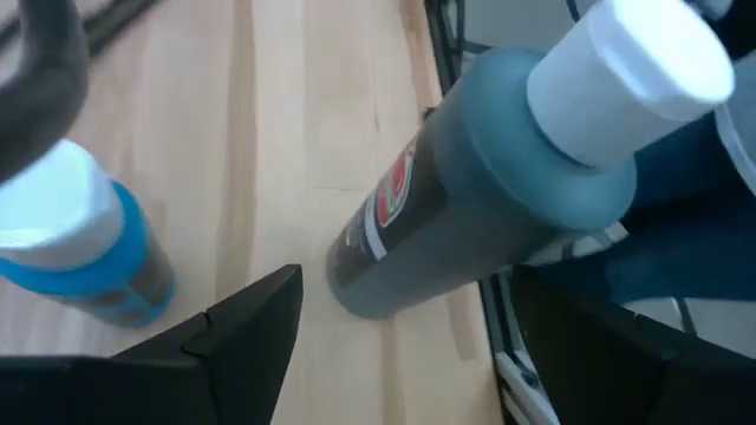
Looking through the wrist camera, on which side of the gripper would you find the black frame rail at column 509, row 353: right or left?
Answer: right
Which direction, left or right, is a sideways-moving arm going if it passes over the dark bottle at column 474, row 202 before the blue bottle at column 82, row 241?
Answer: left
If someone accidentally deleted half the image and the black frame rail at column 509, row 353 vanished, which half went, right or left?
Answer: right
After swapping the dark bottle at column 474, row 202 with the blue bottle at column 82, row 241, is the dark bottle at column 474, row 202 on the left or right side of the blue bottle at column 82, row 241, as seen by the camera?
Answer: left
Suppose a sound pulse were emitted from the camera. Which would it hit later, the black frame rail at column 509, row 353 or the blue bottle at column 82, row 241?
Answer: the black frame rail
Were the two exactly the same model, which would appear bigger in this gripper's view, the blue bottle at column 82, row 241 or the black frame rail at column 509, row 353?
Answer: the blue bottle
